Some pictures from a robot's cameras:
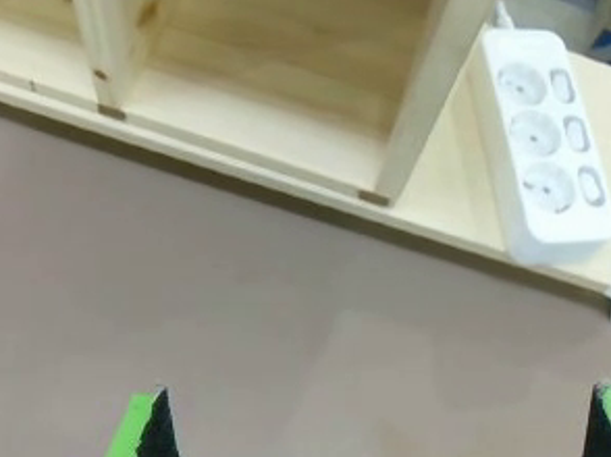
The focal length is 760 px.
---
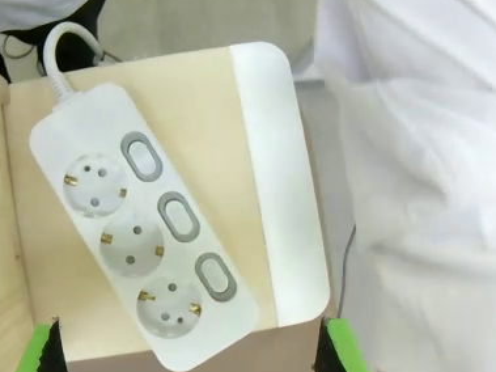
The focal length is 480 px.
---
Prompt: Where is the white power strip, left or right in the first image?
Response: right

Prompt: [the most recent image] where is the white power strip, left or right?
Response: left

